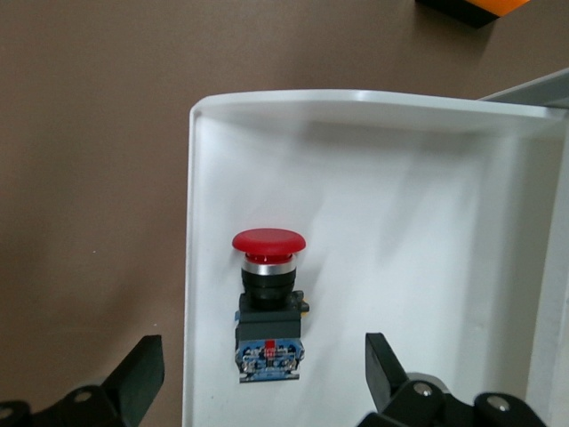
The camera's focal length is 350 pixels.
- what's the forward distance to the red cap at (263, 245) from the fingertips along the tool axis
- 2.7 cm
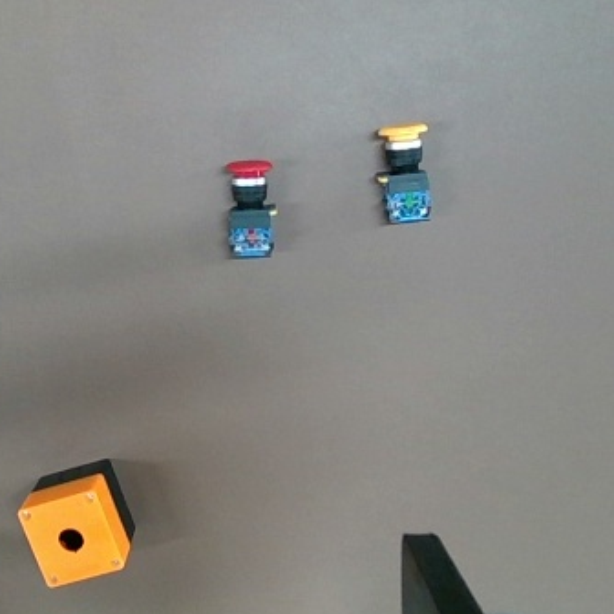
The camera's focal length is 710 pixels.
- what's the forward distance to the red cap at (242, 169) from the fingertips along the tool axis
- 42.6 cm
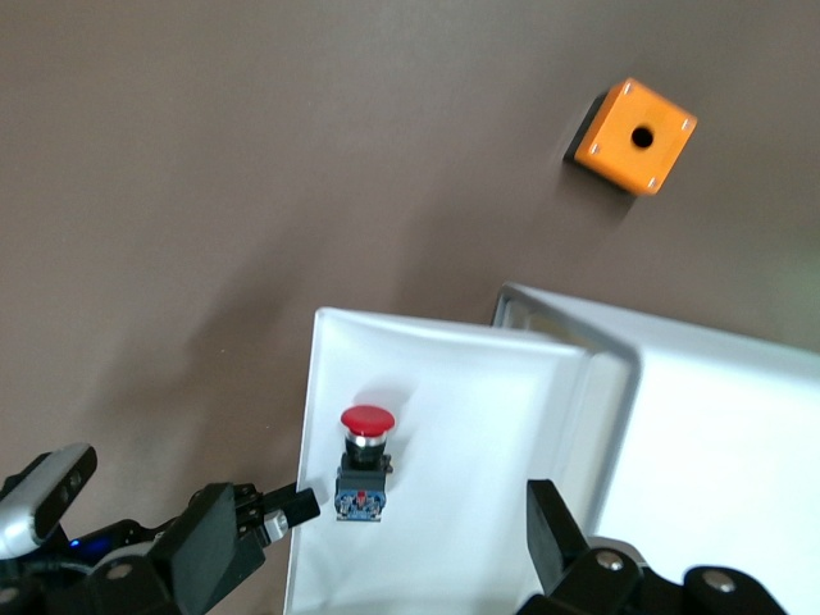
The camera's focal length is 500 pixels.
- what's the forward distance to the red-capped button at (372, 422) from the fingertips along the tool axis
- 16.6 cm
